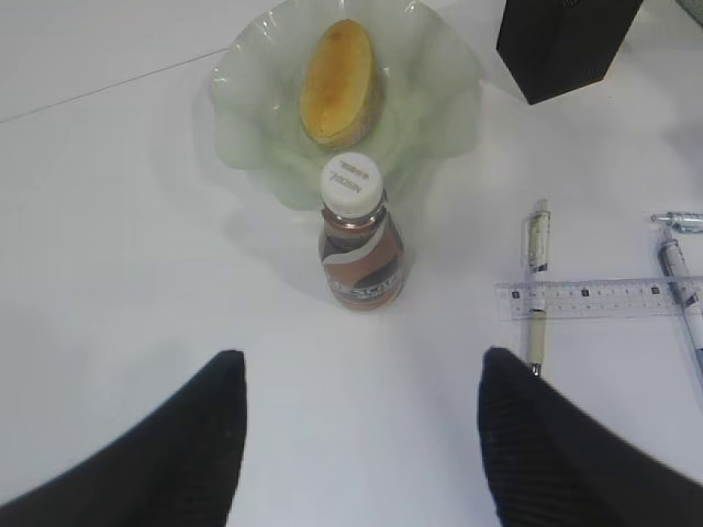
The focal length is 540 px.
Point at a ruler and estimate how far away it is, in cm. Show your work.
Location: (631, 296)
Edge pixels: (599, 280), (600, 317)
Apparent span = √((600 − 599)² + (317 − 280)²) = 37 px
Actual span ≈ 2.9 cm
Distance = focal length × actual span ÷ apparent span = 540 × 2.9 ÷ 37 = 42.3 cm
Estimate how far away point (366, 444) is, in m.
0.38
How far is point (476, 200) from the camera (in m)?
0.45
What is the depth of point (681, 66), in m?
0.49
